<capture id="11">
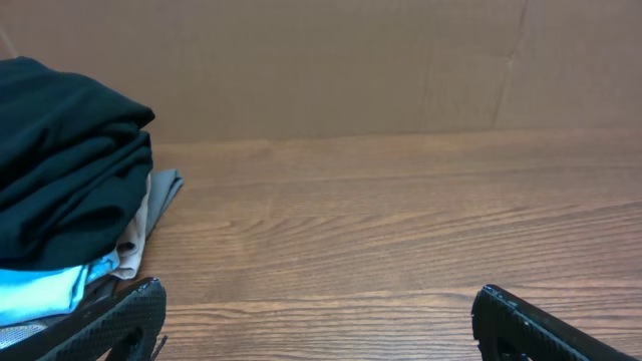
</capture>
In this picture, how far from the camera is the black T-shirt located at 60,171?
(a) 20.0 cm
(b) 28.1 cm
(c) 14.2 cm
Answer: b
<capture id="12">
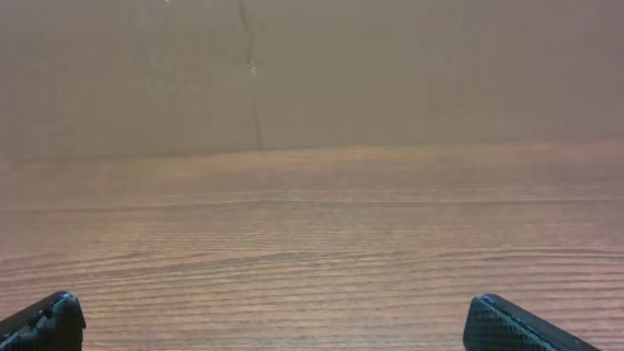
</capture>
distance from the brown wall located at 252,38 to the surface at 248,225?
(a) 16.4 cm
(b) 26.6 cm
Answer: b
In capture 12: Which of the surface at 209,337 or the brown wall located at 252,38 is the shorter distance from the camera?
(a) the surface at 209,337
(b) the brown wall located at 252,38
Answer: a
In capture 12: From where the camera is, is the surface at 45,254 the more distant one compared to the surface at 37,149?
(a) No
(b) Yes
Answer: a
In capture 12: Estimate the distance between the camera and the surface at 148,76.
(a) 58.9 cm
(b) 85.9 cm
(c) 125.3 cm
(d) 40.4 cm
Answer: a
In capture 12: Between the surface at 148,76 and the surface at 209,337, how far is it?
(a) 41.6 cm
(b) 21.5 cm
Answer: a
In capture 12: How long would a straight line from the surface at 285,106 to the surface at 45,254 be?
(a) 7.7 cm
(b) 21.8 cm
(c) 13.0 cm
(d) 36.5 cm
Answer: d
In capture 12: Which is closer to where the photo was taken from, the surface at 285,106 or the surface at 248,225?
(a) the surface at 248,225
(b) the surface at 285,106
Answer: a
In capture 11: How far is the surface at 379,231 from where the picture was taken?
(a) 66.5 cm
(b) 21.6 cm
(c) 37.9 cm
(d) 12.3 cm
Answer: c
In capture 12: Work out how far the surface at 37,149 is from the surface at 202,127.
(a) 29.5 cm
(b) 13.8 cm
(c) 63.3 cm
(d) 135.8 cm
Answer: a
